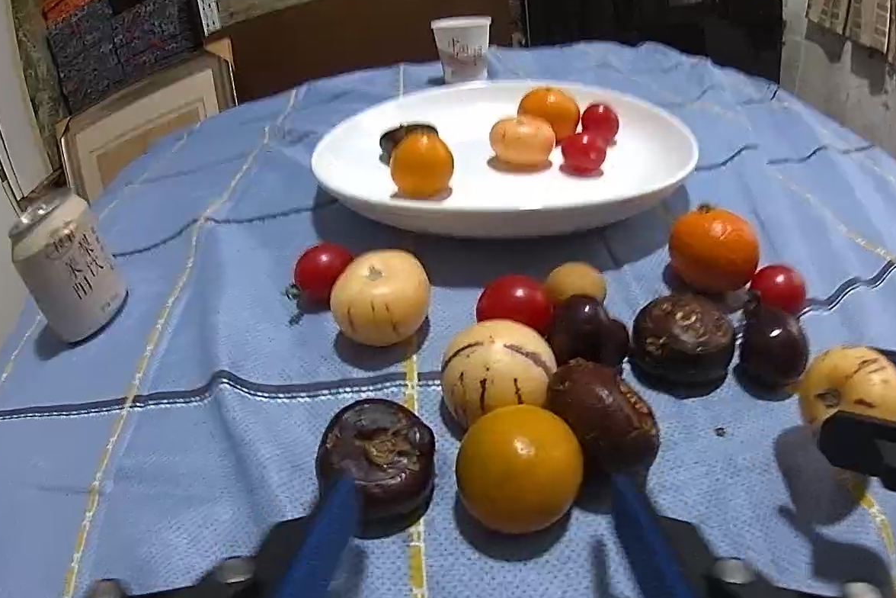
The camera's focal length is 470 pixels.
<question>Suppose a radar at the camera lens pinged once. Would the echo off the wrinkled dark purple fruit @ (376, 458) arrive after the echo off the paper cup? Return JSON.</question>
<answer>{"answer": "no"}</answer>
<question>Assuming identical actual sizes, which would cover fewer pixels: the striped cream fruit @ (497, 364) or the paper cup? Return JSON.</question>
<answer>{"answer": "the paper cup"}</answer>
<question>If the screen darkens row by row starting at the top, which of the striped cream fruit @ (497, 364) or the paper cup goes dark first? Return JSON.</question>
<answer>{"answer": "the paper cup"}</answer>
